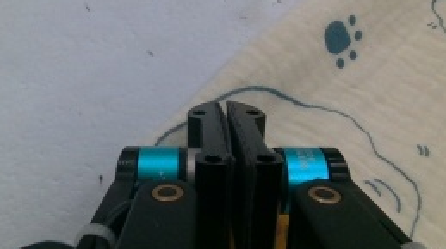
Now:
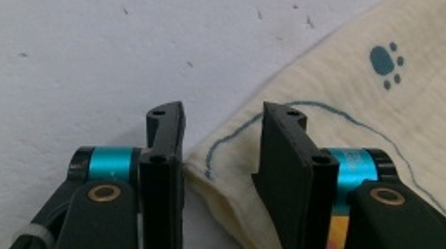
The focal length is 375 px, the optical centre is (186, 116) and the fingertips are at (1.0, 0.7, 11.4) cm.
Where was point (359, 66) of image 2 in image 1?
[311, 45]
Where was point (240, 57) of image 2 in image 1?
[201, 41]
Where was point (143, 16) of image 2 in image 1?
[105, 11]
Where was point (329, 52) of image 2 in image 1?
[285, 31]
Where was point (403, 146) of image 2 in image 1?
[363, 119]
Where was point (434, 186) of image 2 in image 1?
[399, 155]
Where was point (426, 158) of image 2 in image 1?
[390, 128]
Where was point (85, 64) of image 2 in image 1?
[48, 63]
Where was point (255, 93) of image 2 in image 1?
[213, 76]
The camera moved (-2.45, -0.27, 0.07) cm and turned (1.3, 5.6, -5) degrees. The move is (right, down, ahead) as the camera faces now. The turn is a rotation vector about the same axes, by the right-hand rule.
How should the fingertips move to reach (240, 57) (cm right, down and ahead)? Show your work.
In image 1: (201, 41)
Lens distortion: small
Without the rotation = (201, 41) rotated by (-1.3, -5.6, 5) degrees = (170, 50)
Shift in x = 170 - 240 = -70 px
Pixels from centre = 170 - 186 = -16 px
Depth = (focal length * move right - pixels from centre * move ahead) / shift = (375 * (-2.45) - (-16) * 0.07) / (-70) = (-918.75 - (-1.12)) / (-70) = -917.63 / (-70) = 13.1 cm
Right of the camera = (x - centre x) * depth / focal length = (240 - 186) * 13.1 / 375 = 1.9 cm
Down from the camera = (y - centre y) * depth / focal length = (57 - 116) * 13.1 / 375 = -2.1 cm
Offset = (right, down, depth) - fingertips = (1.9, -2.1, 13.1) - (1.0, 0.7, 11.4) = (0.9, -2.8, 1.7) cm
Is that point where the fingertips would close? no
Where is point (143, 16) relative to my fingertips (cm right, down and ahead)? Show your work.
In image 1: (105, 11)
Lens distortion: small
Without the rotation = (105, 11) rotated by (-1.3, -5.6, 5) degrees = (76, 9)
Shift in x = 76 - 143 = -67 px
Pixels from centre = 76 - 186 = -110 px
Depth = (focal length * move right - pixels from centre * move ahead) / shift = (375 * (-2.45) - (-110) * 0.07) / (-67) = (-918.75 - (-7.7)) / (-67) = -911.05 / (-67) = 13.6 cm
Right of the camera = (x - centre x) * depth / focal length = (143 - 186) * 13.6 / 375 = -1.6 cm
Down from the camera = (y - centre y) * depth / focal length = (16 - 116) * 13.6 / 375 = -3.6 cm
Offset = (right, down, depth) - fingertips = (-1.6, -3.6, 13.6) - (1.0, 0.7, 11.4) = (-2.6, -4.3, 2.2) cm
Is that point where the fingertips would close? no
